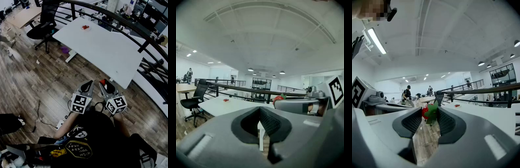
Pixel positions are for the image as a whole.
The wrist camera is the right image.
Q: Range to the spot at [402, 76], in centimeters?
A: It's roughly 238.7 centimeters from the lens.
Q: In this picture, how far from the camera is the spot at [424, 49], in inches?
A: 100.5 inches from the camera.
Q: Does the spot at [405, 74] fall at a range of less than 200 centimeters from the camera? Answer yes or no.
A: no
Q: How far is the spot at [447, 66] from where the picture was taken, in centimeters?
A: I'd say 352.9 centimeters.
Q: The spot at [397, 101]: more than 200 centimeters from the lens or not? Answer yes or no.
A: yes
